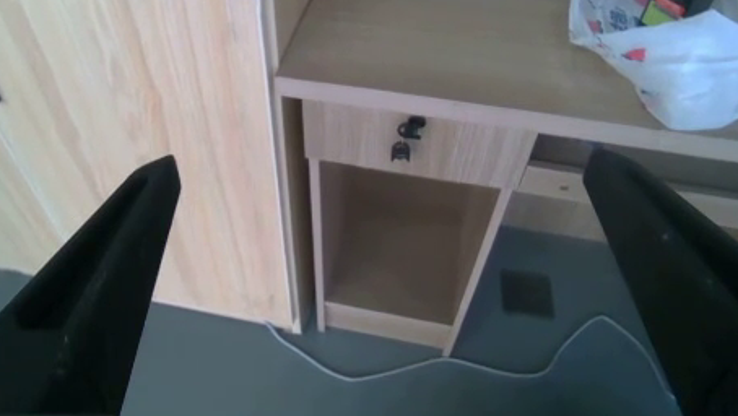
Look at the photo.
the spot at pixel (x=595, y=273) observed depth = 127.7 cm
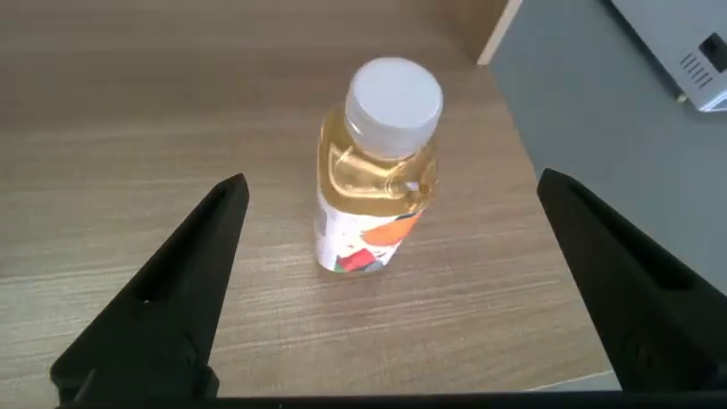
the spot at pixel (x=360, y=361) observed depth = 26.7 cm
